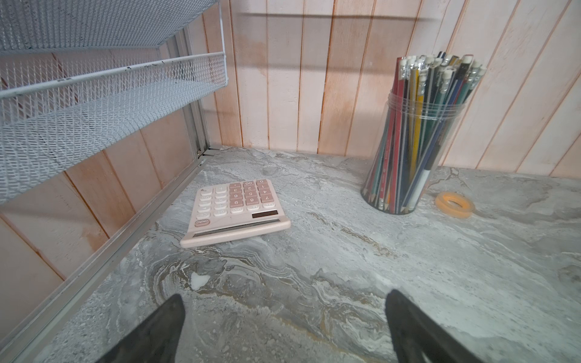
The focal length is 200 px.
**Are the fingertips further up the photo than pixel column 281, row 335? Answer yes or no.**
Yes.

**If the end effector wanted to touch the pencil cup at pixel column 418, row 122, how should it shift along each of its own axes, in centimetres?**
In the end effector's own frame, reaching the pencil cup at pixel column 418, row 122 takes a move of 16.0 centimetres to the right, 4.1 centimetres up and 18.2 centimetres forward.

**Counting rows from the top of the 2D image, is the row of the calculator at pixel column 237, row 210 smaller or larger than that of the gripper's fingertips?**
The row number is smaller for the calculator at pixel column 237, row 210.

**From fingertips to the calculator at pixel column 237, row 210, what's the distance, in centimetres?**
19.8 centimetres.

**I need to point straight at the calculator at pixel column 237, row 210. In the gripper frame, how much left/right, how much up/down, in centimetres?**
It's 6.4 centimetres to the left and 6.8 centimetres down.

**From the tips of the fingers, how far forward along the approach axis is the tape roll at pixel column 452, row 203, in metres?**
0.216 metres in the pointing direction.

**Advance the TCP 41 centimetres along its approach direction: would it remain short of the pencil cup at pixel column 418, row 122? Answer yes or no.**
No

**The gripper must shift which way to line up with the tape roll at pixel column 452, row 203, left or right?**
Right, as far as I can tell.

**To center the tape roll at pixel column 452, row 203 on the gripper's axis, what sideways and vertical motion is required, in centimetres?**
In the gripper frame, pointing the fingers straight at the tape roll at pixel column 452, row 203 calls for a shift of 27.3 centimetres to the right and 8.4 centimetres down.

